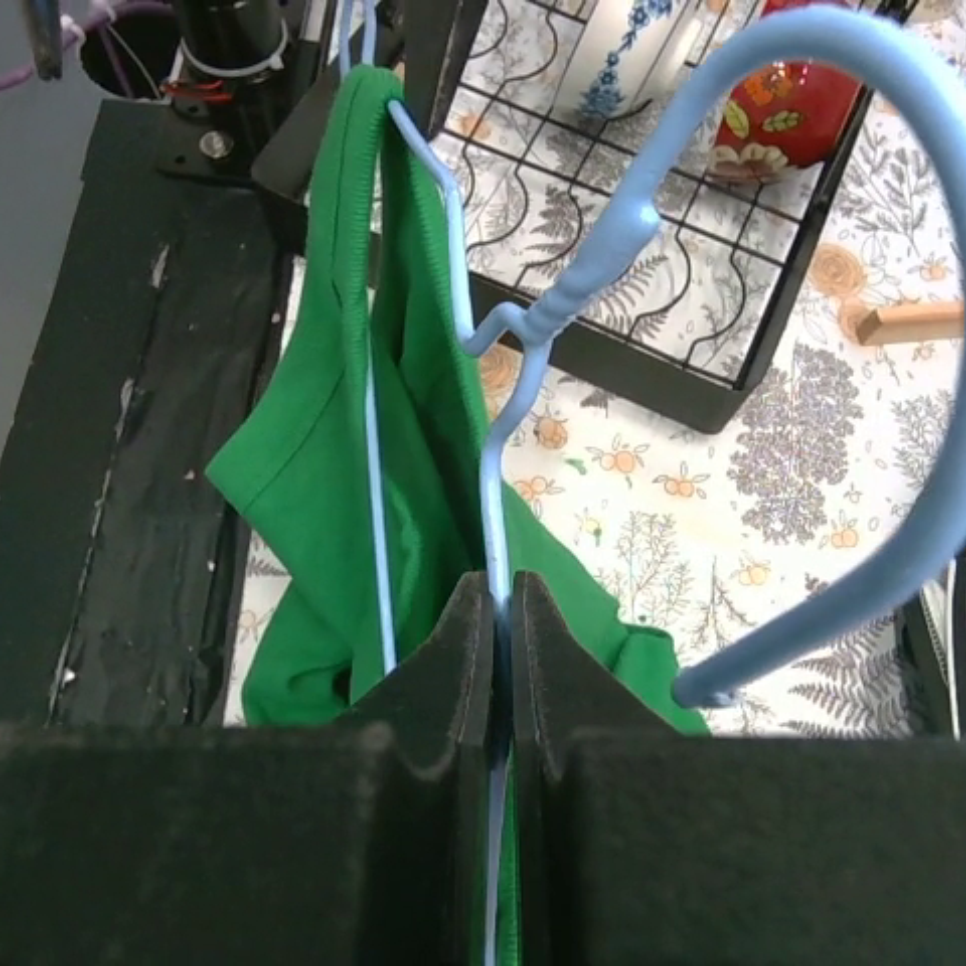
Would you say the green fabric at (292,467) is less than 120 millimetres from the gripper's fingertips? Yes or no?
no

